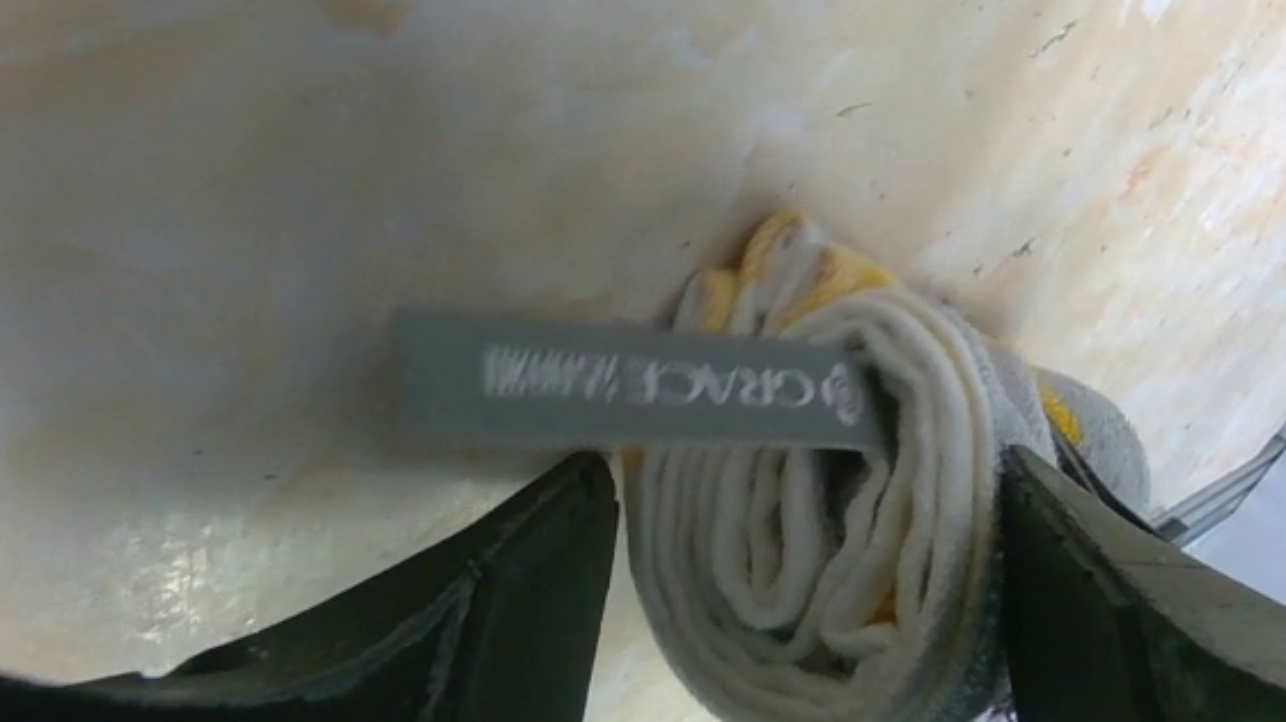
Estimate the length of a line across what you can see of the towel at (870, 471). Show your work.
Real span ~ 6.3 cm
Opposite edges: (721, 717), (963, 319)
Span in the image = sqrt((963 - 721)**2 + (717 - 319)**2) = 466 px
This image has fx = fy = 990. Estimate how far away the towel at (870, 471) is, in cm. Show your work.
Distance from the camera = focal length * real span / span in the image = 990 * 6.3 / 466 = 13.4 cm
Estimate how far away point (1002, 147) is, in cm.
17.4
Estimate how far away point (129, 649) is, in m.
0.111
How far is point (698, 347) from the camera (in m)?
0.117
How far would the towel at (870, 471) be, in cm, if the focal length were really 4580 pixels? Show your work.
Distance from the camera = focal length * real span / span in the image = 4580 * 6.3 / 466 = 61.9 cm
